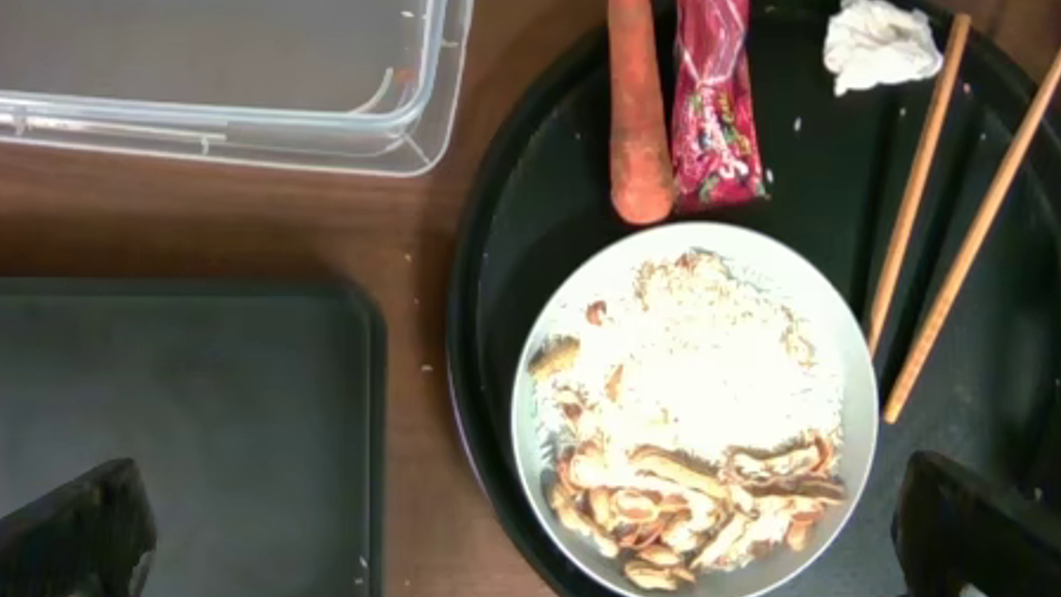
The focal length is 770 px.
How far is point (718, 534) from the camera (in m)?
0.38
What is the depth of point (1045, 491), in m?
0.42
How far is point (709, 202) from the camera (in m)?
0.41
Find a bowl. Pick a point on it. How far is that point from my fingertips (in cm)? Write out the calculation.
Where the fingertips would meet: at (522, 499), depth ≈ 9.5 cm
Bowl: at (768, 264), depth ≈ 39.5 cm
Ahead = object depth - fingertip depth = 39.5 - 9.5 = 30.0 cm
Right of the fingertips ≈ 12.4 cm
Down from the fingertips ≈ -1.5 cm
Distance = sqrt(ahead^2 + right^2 + down^2) = sqrt(30.0^2 + 12.4^2 + (-1.5)^2) = 32.5 cm
